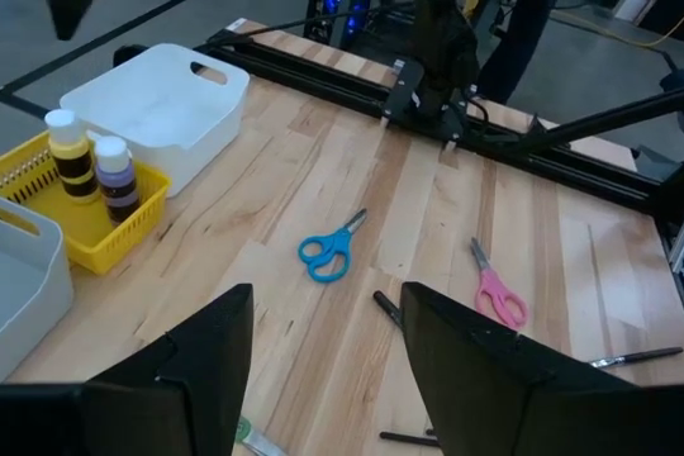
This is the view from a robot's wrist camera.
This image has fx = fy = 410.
Going sideways from the left border of the picture to the scissors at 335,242, would the path cross the white cap at 109,146's horizontal position?
a) yes
b) no
a)
To tow the yellow bottle at 70,150 closer to the centre of the photo, which side of it should the rope be tied to, right or left?
a) right
b) left
a)
Which half of a mirrored copy of this photo contains the yellow bottle at 70,150, left or right?
a) left
b) right
b)
Would a gripper nudging the white cap at 109,146 straight to the image's vertical midline push it left or right?
a) right
b) left
a)
